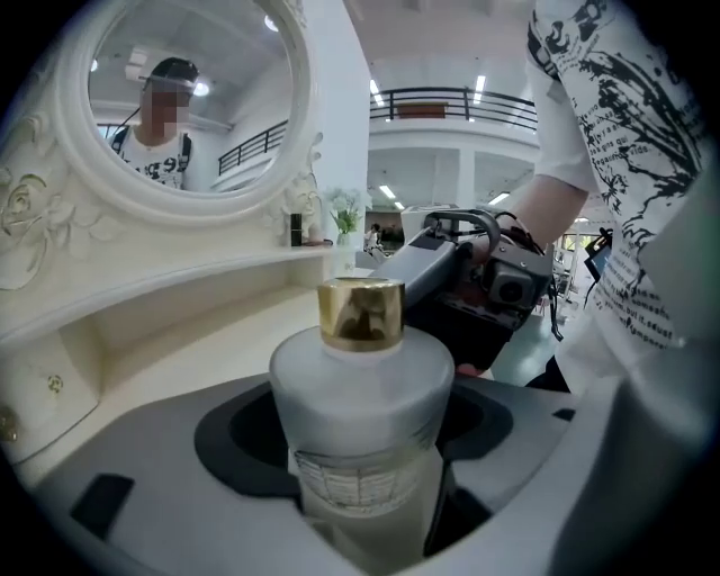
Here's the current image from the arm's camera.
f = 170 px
**Question:** Report the depth value at the point at x=343, y=192. Report lengths in millimeters. Answer in JSON.
**Answer:** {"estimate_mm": 474}

**Question:** In this image, is the point at x=276, y=311 over 120 mm away from the camera? Answer in JSON.
**Answer:** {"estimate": true}

**Question:** quick check: the point at x=287, y=149 or the point at x=470, y=145 closer to cam? Answer in JSON.
**Answer:** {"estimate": "point at x=287, y=149"}

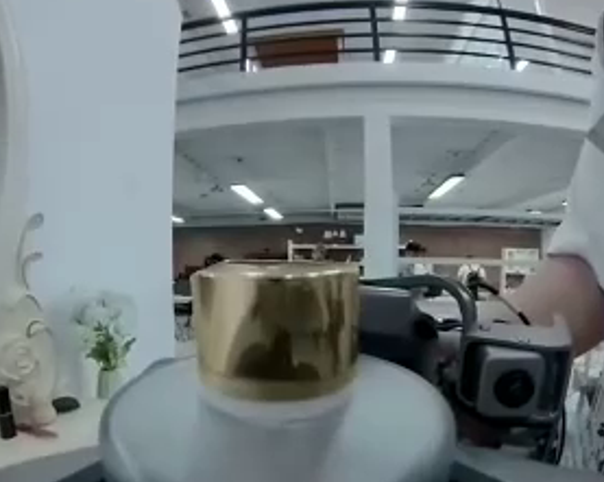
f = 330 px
**Question:** Report the depth value at the point at x=234, y=129. Report lengths in millimeters. Answer in JSON.
**Answer:** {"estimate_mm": 3158}

**Question:** In this image, is the point at x=14, y=297 over 910 mm away from the camera? Answer in JSON.
**Answer:** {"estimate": false}

**Question:** quick check: the point at x=134, y=217 or the point at x=371, y=3 closer to cam? Answer in JSON.
**Answer:** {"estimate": "point at x=134, y=217"}

